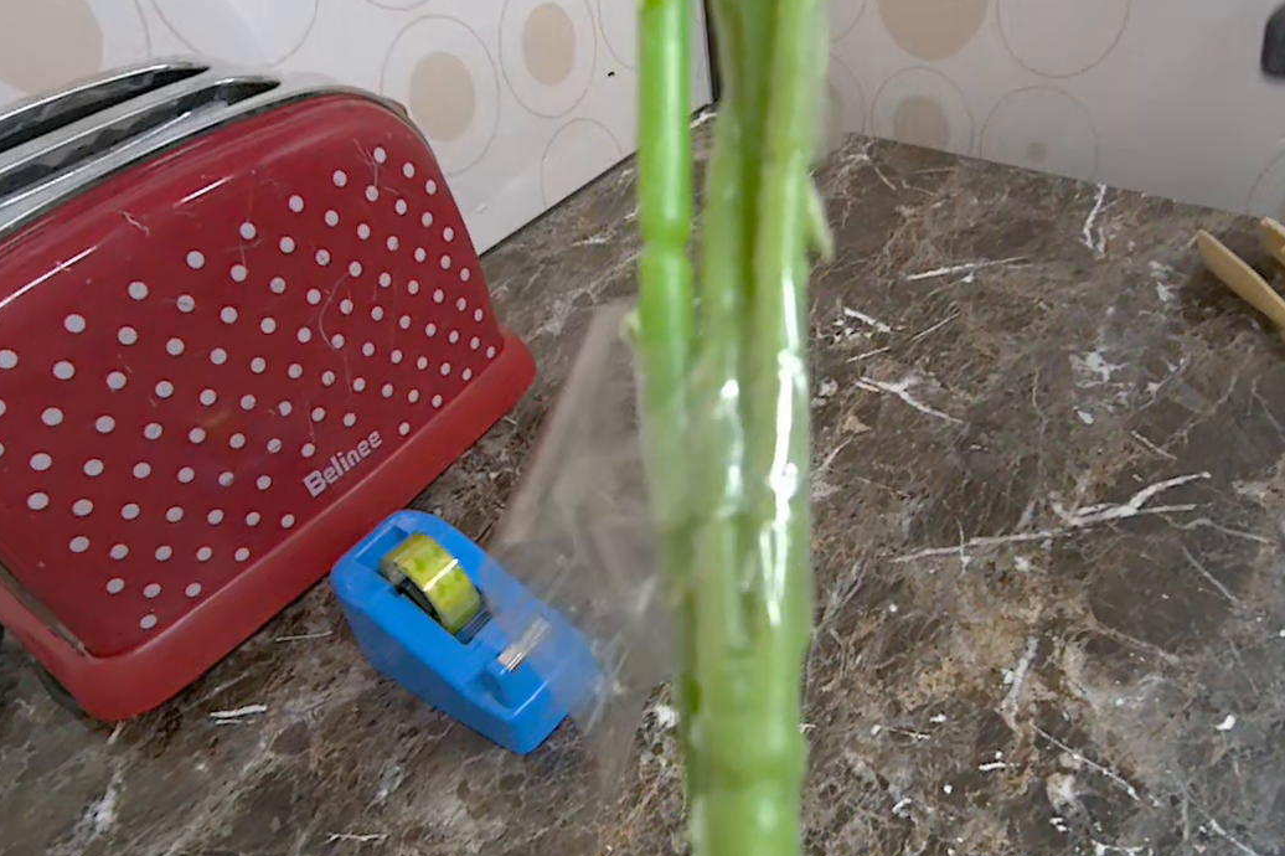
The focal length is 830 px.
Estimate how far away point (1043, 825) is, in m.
0.32
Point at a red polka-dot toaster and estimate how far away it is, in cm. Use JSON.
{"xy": [143, 310], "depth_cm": 32.4}
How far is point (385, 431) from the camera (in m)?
0.43
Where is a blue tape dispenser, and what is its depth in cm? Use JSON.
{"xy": [457, 630], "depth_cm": 36.4}
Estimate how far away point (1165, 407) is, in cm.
47.1
